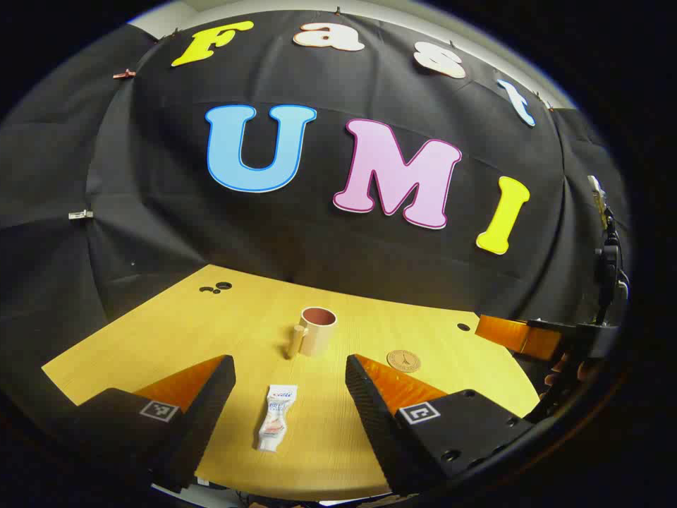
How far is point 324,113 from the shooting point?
0.521 m

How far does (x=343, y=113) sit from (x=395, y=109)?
155 mm

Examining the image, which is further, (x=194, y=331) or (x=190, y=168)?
(x=190, y=168)

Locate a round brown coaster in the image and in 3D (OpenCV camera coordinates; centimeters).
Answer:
[403,360], at (17.1, 28.6, 47.7)

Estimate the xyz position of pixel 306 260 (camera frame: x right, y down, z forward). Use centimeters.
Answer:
(-10.1, 2.4, 71.1)

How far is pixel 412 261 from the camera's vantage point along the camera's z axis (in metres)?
0.708

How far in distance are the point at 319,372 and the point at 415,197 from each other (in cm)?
56.5

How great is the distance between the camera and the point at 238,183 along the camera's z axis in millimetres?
583

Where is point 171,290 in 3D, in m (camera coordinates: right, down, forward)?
(-0.474, 0.119, 0.512)

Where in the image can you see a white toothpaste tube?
(276, 417)

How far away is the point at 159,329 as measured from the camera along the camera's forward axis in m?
0.354

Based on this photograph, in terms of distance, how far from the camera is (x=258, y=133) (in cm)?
53.0

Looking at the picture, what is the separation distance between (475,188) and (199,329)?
88.3 cm

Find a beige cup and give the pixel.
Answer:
(317, 331)

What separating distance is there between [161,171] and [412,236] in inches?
33.55

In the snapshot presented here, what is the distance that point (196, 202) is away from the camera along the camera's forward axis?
0.600m

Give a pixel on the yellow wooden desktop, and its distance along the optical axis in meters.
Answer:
(153, 324), 0.358 meters

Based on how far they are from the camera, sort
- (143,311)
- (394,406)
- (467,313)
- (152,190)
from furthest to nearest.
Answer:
(467,313)
(152,190)
(143,311)
(394,406)

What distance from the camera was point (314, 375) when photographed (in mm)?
386

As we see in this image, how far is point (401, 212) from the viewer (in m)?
0.636

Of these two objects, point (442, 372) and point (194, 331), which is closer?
point (194, 331)
